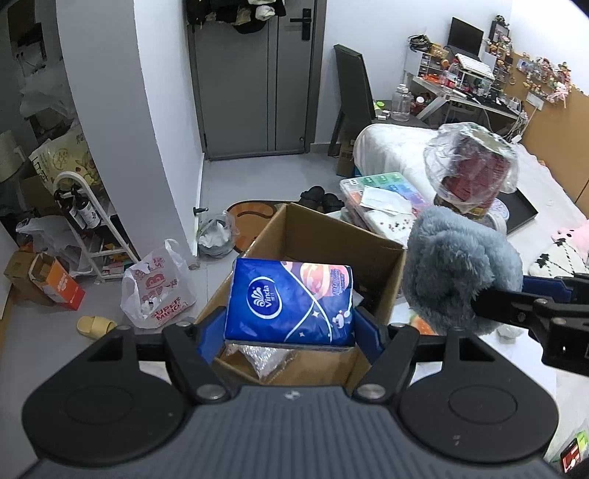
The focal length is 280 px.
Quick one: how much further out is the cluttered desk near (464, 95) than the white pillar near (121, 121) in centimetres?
59.1 centimeters
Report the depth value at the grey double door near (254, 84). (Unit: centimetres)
149.2 centimeters
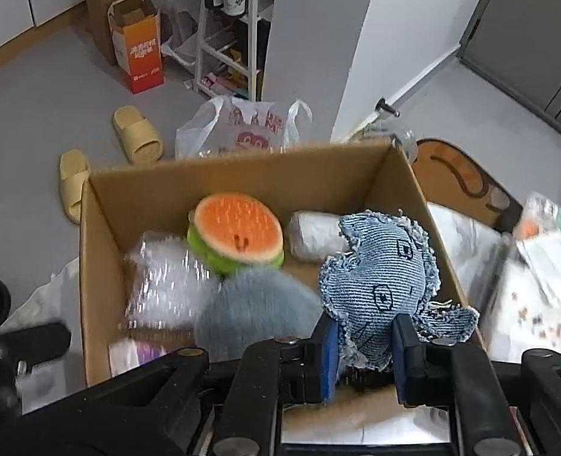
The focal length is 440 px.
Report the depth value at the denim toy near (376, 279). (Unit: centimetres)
14.4 centimeters
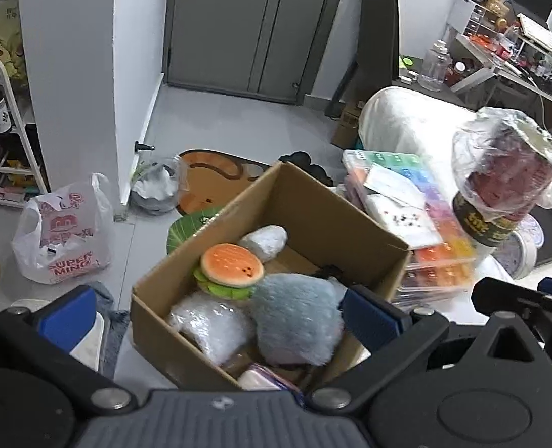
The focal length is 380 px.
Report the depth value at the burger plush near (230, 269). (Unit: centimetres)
30.5 centimeters
